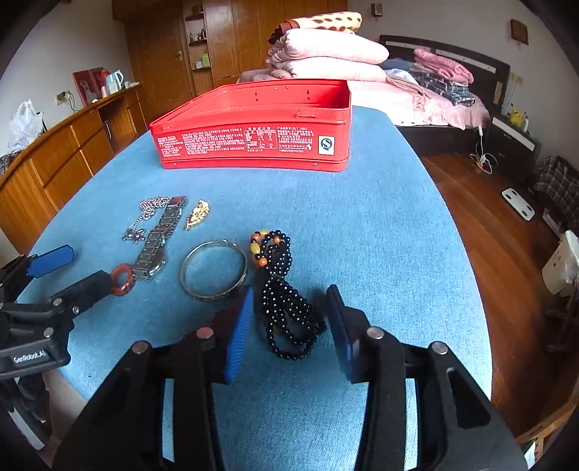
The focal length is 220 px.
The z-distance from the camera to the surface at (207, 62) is 232.0 centimetres.
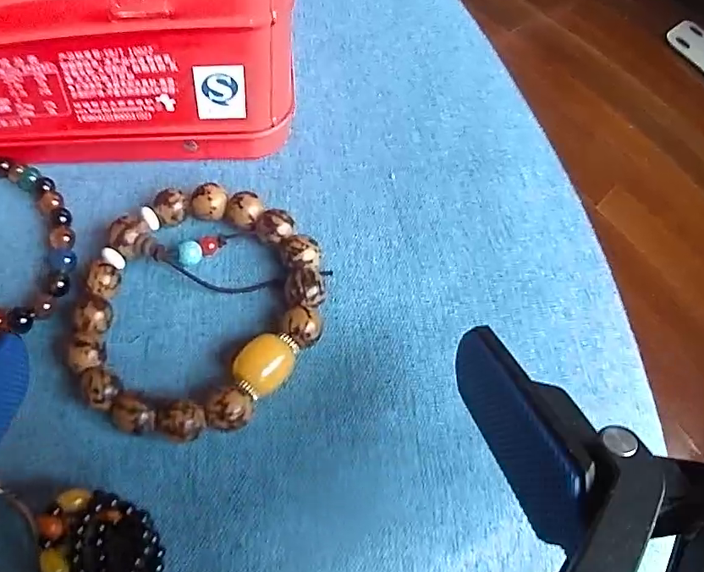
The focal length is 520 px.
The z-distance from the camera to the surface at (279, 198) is 16.2 centimetres.
